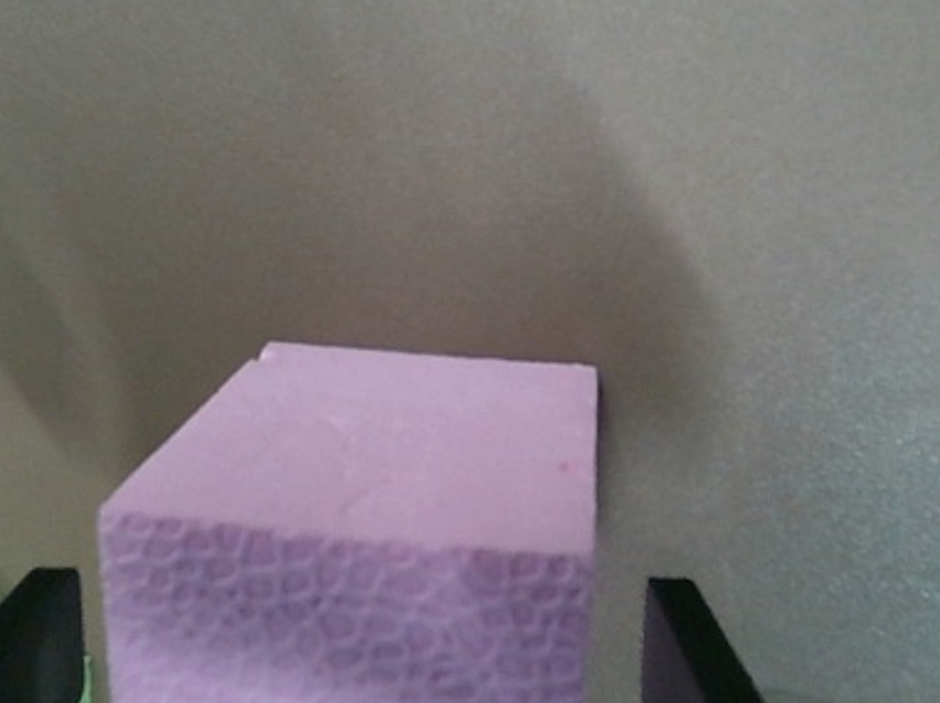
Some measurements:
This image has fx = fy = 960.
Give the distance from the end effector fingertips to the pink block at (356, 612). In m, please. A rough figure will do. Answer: 0.06 m.
